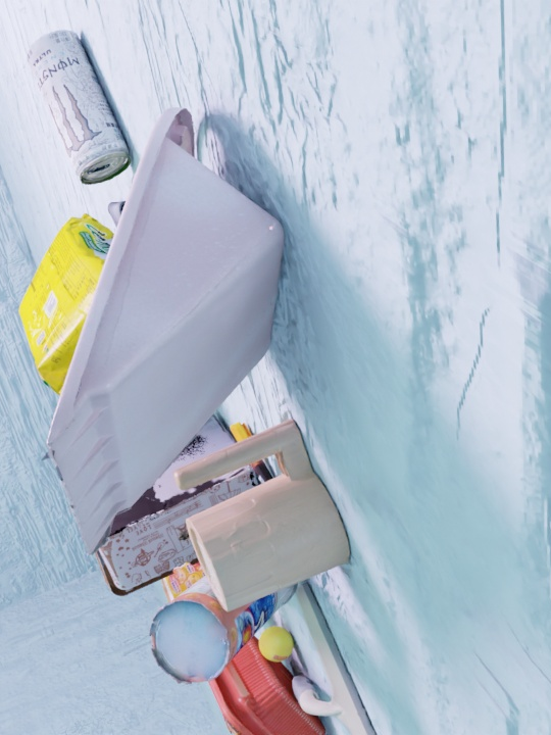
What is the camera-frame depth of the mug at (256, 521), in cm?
72.9
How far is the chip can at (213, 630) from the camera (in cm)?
83.4
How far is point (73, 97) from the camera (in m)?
0.90
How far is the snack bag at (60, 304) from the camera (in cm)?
104.9
